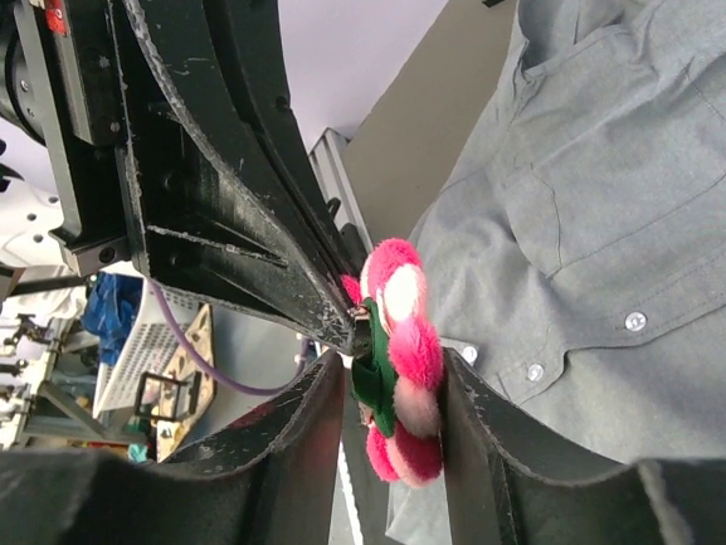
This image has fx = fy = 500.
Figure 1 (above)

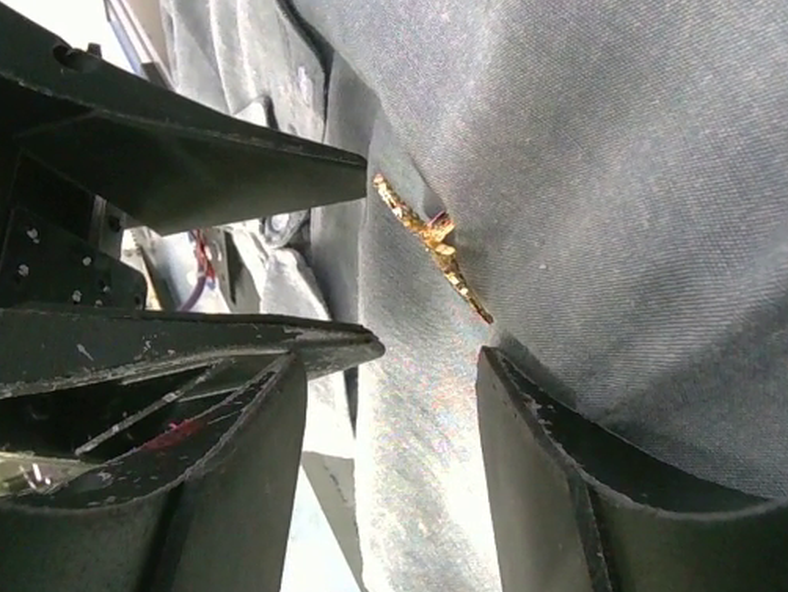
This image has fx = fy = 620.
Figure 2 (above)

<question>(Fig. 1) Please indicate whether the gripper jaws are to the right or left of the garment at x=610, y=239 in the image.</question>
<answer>left</answer>
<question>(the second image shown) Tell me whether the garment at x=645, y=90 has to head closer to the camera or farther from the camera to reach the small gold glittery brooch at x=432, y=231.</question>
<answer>farther</answer>
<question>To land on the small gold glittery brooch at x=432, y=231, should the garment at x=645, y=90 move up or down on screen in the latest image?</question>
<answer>down</answer>
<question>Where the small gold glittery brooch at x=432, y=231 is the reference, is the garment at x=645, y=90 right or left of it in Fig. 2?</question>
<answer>right</answer>
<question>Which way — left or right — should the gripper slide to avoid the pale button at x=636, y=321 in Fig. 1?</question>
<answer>left</answer>
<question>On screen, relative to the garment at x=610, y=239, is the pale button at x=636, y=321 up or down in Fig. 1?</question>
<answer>down</answer>
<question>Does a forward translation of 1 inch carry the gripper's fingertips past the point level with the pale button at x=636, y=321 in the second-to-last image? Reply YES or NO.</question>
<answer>NO.</answer>
